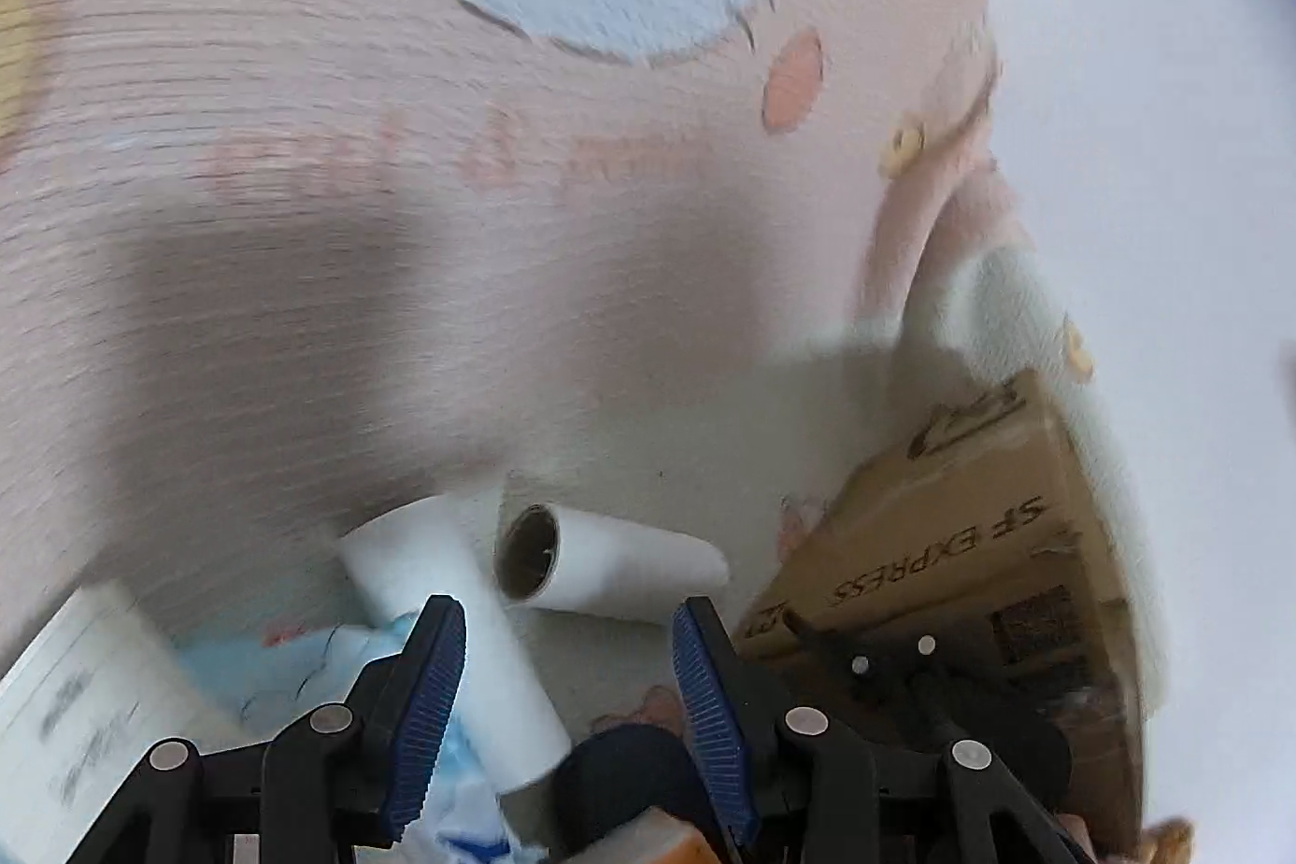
The depth of the cardboard core @ (x=609, y=562) relative to the crumpled blue-and-white plastic bag @ (x=291, y=665), from the camera's perspective: farther.
For the crumpled blue-and-white plastic bag @ (x=291, y=665) to get to the white roll @ (x=503, y=691), it must be dragged across the image to the right.
To reach the cardboard core @ (x=609, y=562), the crumpled blue-and-white plastic bag @ (x=291, y=665) would have to move horizontally in the image, toward the right.
The side of the image the cardboard box @ (x=964, y=553) must move toward to reach the white roll @ (x=503, y=691) is the left.
The vertical direction in the picture that takes the cardboard box @ (x=964, y=553) to the white roll @ (x=503, y=691) is down.
